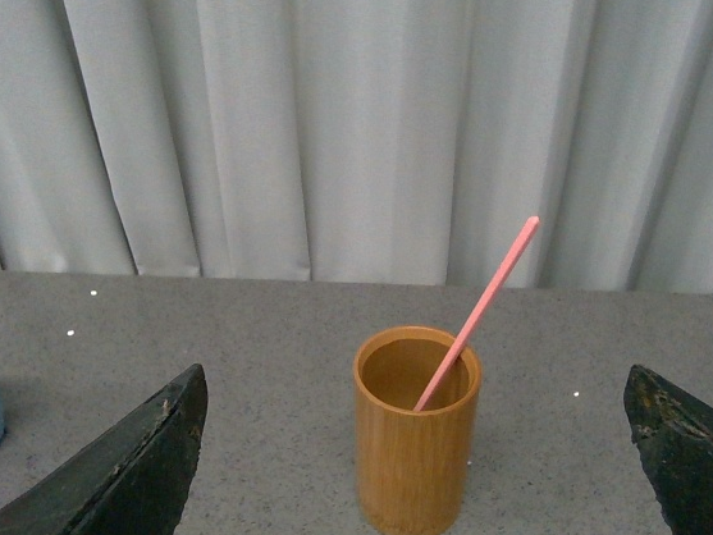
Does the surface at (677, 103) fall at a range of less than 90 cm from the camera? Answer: yes
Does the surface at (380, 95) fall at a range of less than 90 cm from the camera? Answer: yes
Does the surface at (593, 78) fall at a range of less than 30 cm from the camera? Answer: no
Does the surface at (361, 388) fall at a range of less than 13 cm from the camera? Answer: no
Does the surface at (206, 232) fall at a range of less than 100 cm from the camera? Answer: yes
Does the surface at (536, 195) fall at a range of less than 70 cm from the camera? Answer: yes
